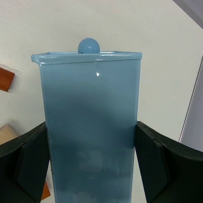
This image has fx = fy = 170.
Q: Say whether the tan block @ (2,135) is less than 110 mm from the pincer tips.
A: No.
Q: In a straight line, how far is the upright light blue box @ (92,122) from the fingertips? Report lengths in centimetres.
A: 3
